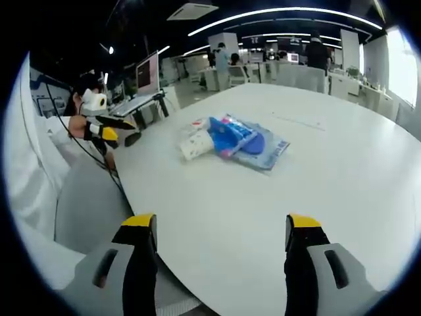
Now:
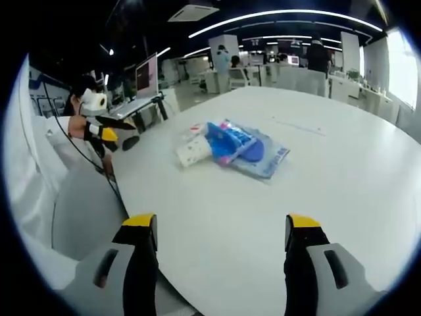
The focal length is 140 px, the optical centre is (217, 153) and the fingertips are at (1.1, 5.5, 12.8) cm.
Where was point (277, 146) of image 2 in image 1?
[278, 139]
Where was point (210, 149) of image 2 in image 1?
[212, 143]
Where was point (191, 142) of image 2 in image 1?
[193, 136]
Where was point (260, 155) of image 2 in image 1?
[260, 148]
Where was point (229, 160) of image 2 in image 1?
[230, 153]
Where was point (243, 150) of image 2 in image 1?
[244, 143]
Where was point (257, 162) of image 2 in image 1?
[258, 155]
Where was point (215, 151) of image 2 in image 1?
[217, 144]
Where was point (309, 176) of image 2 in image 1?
[309, 169]
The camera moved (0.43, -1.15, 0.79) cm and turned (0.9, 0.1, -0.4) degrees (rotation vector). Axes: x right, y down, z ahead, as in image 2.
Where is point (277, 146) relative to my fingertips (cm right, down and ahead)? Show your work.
In image 1: (278, 139)
Lens distortion: small
Corrected for the turn = (278, 139) rotated by (-0.9, -0.1, 0.4) degrees = (278, 142)
Parallax in y = 142 - 146 = -4 px, too small to triangulate
Estimated depth: about 32.7 cm
Right of the camera: about 15.1 cm
Down from the camera: about -1.7 cm
From the fingertips = (right, down, depth) - fingertips = (15.1, -1.7, 32.7) - (1.1, 5.5, 12.8) = (14.0, -7.2, 19.9) cm
If I closed now, would that point be between the fingertips? no
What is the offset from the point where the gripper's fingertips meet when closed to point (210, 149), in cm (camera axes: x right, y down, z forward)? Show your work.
In image 1: (212, 143)
Lens distortion: small
Corrected for the turn = (212, 143) rotated by (-0.9, -0.1, 0.4) degrees = (212, 145)
Parallax in y = 145 - 149 = -4 px, too small to triangulate
Estimated depth: about 36.1 cm
Right of the camera = (x - centre x) * depth / focal length = (210 - 217) * 36.1 / 140 = -1.8 cm
Down from the camera = (y - centre y) * depth / focal length = (149 - 153) * 36.1 / 140 = -1.0 cm
From the fingertips = (right, down, depth) - fingertips = (-1.8, -1.0, 36.1) - (1.1, 5.5, 12.8) = (-2.9, -6.5, 23.3) cm
If I closed now, would that point be between the fingertips? no
